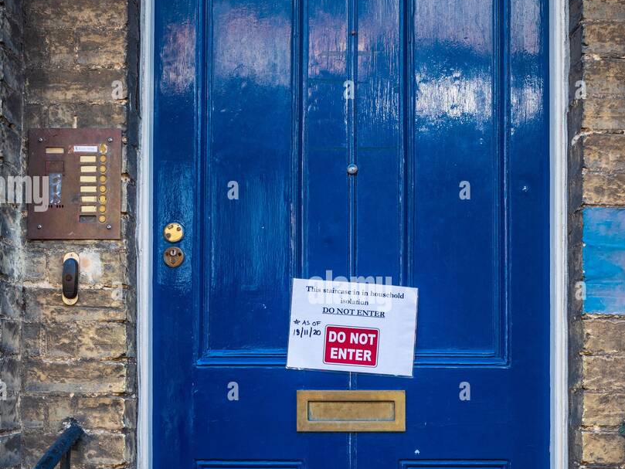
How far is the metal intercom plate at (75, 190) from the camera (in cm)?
251.8
